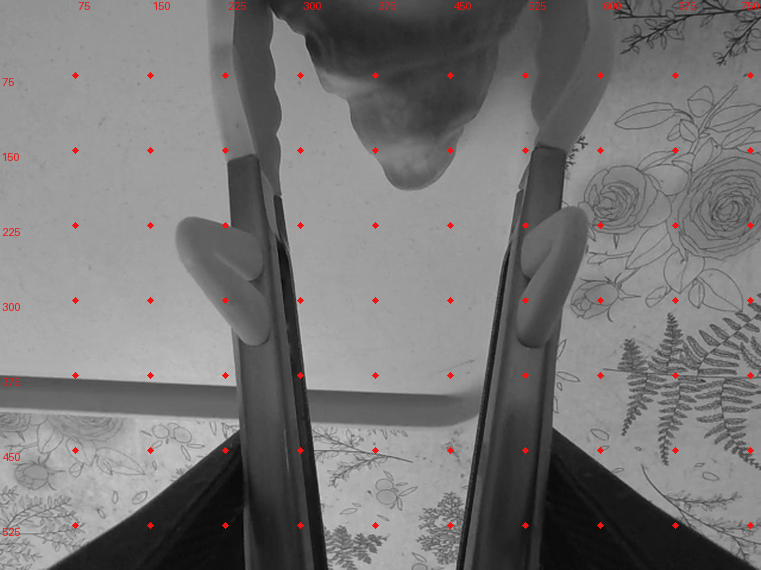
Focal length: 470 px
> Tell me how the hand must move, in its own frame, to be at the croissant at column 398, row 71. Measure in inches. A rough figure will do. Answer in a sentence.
The fingertips need to go 0 in to the right, 3 in up and 2 in forward.
